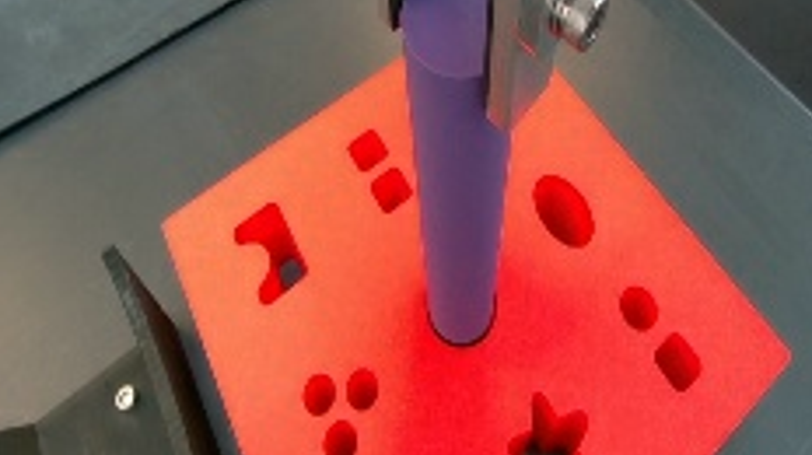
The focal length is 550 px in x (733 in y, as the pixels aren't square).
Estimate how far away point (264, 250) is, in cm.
28.4
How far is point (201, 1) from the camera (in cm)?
42.2
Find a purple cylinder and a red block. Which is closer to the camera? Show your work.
Purple cylinder: pixel (460, 155), depth ~ 16.0 cm
Red block: pixel (617, 348), depth ~ 25.8 cm
Comparison: 16.0 < 25.8
Closer to the camera: purple cylinder
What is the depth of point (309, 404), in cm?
25.7
